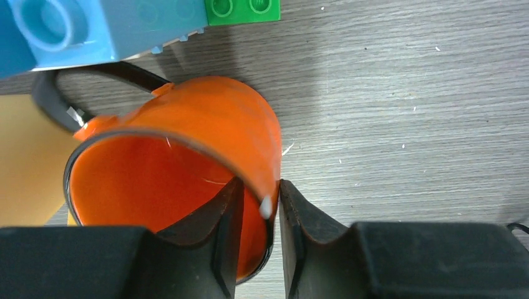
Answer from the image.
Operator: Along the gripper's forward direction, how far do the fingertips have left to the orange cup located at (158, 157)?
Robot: 22 millimeters
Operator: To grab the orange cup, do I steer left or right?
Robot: Left
